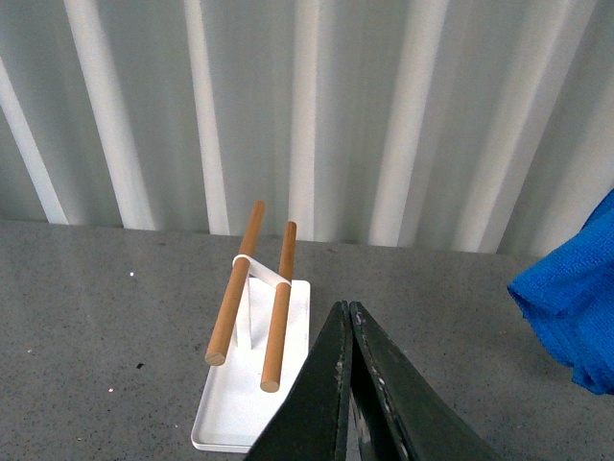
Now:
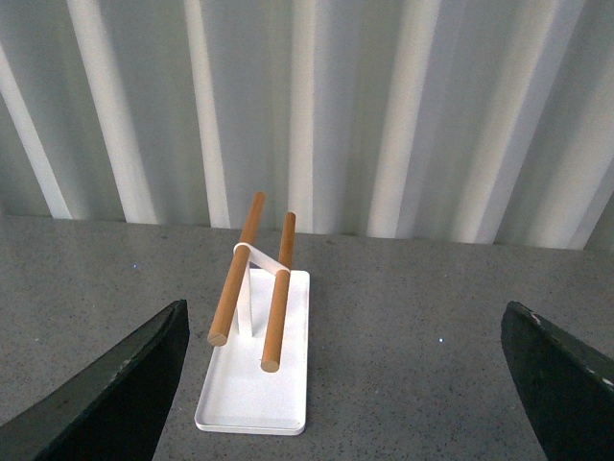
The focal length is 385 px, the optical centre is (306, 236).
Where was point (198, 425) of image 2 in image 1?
[194, 444]
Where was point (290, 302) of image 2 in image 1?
[290, 314]
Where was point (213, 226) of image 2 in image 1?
[212, 232]
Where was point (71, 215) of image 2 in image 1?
[67, 220]
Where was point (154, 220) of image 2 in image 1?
[152, 226]
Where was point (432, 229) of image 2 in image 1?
[434, 237]
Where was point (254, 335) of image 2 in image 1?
[253, 348]
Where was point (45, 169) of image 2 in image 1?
[41, 174]
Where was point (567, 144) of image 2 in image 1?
[573, 153]
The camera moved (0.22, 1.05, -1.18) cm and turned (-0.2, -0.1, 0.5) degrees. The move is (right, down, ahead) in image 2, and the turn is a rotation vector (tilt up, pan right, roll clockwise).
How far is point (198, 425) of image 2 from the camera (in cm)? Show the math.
Match in image 1: (194, 444)
Lens distortion: small
Corrected for the turn = (194, 444) rotated by (0.2, 0.1, -0.5) degrees = (197, 443)
Disparity in y = 443 - 425 = 18 px
Pixels from centre = 443 - 236 = 207 px
Depth = (focal length * move down - pixels from centre * move ahead) / disparity = (385 * 1.05 - 207 * (-1.18)) / 18 = (404.25 - (-244.26)) / 18 = 648.51 / 18 = 36.0 cm
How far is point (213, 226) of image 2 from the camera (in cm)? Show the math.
Match in image 1: (212, 232)
Lens distortion: small
Corrected for the turn = (212, 232) rotated by (0.2, 0.1, -0.5) degrees = (213, 231)
Disparity in y = 231 - 226 = 5 px, too small to triangulate
Depth: about 70.3 cm
